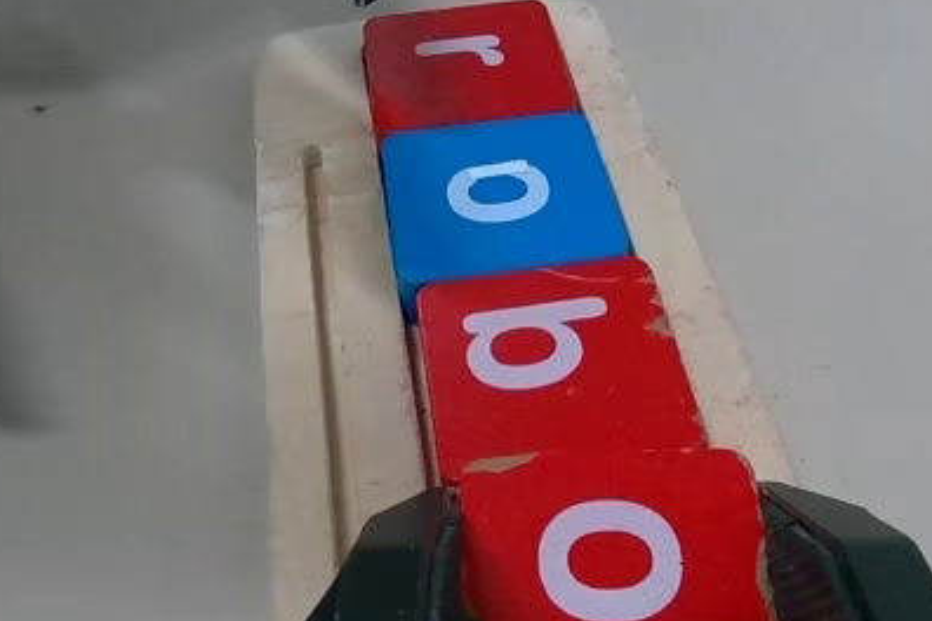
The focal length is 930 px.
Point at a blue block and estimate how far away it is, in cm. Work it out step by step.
Location: (507, 196)
Edges: (391, 229), (603, 167)
Size in pixels = √((603 − 391)² + (229 − 167)²) = 221 px
Real size ≈ 3.2 cm
Depth = focal length × real size ÷ size in pixels = 930 × 3.2 ÷ 221 = 13.5 cm
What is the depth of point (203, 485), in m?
0.114
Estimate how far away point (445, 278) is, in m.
0.119
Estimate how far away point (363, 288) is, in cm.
12.6
